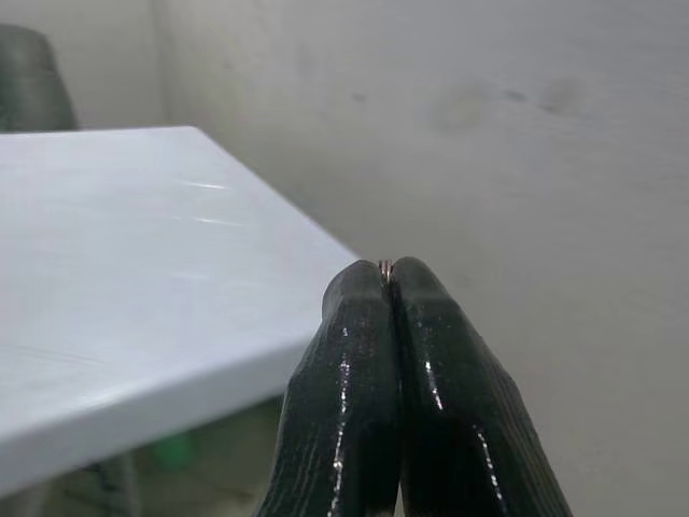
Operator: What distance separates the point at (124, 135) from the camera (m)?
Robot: 0.858m
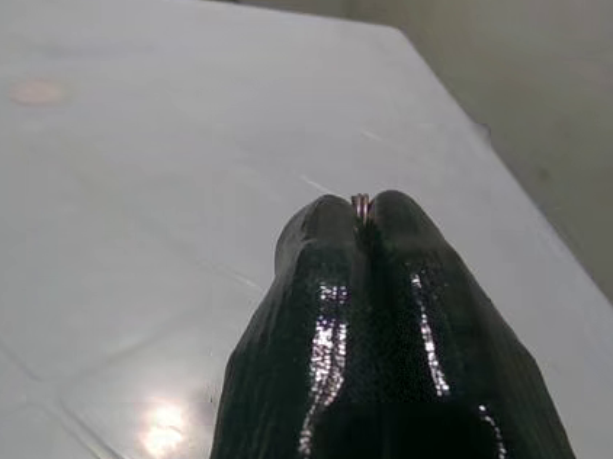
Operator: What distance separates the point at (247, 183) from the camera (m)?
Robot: 0.369m
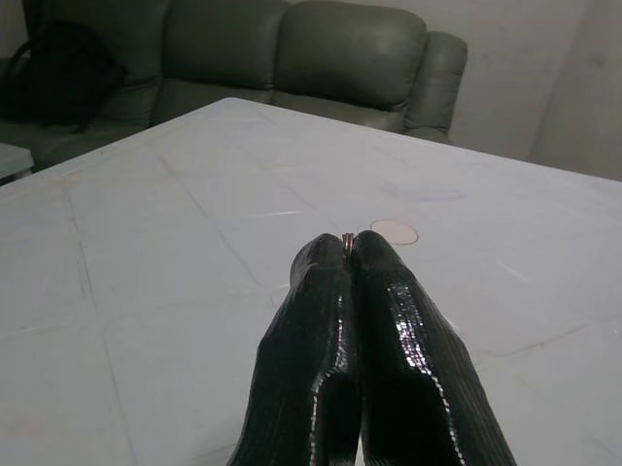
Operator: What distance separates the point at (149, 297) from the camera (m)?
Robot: 0.272m
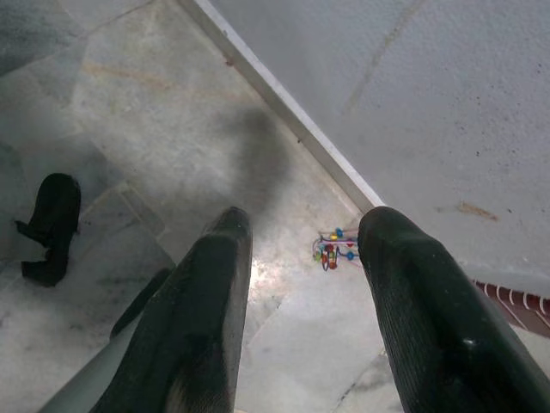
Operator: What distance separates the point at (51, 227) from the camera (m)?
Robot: 0.612m
